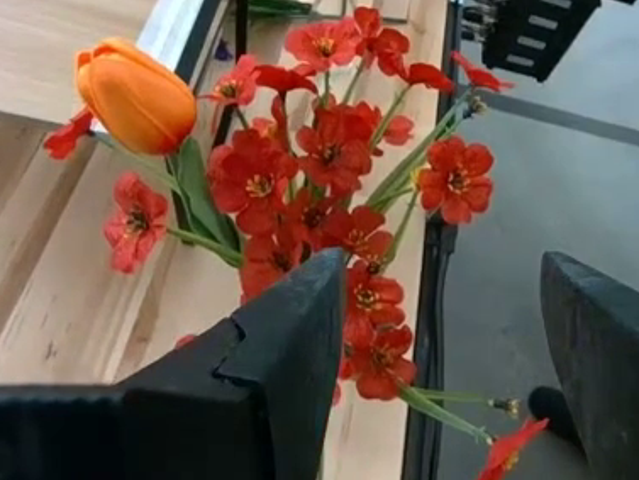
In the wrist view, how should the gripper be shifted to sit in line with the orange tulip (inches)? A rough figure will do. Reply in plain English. Shift 4 inches left and 1 inch up.
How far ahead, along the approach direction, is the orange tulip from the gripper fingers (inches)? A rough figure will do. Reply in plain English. The orange tulip: 4 inches.
